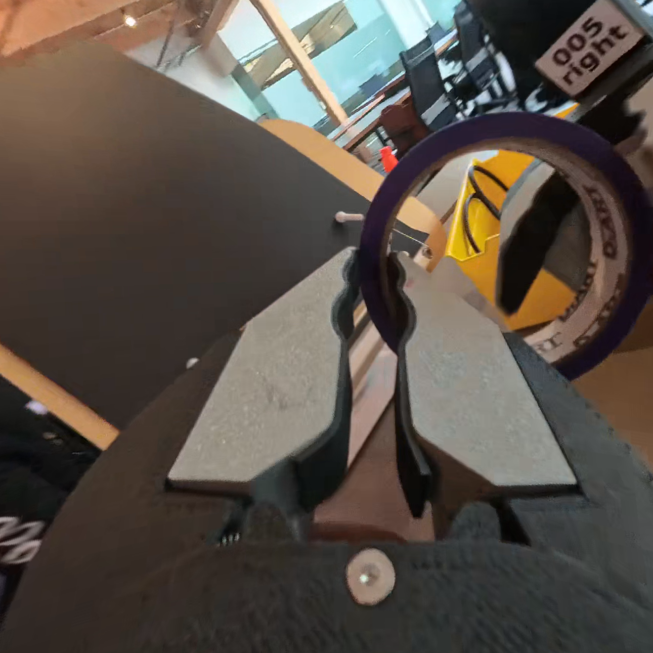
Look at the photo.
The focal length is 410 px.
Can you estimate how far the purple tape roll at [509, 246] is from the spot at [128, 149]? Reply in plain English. It's about 14.6 inches.
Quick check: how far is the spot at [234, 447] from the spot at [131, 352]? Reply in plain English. Roughly 9.8 inches.
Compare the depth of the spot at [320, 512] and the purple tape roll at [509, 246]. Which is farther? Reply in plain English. The farther one is the spot at [320, 512].
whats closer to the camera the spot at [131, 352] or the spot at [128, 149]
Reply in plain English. The closer one is the spot at [131, 352].
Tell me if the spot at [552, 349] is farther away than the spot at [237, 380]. Yep.
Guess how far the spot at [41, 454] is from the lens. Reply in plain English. Close to 54.7 inches.
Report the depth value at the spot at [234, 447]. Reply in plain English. Looks like 2.9 inches.
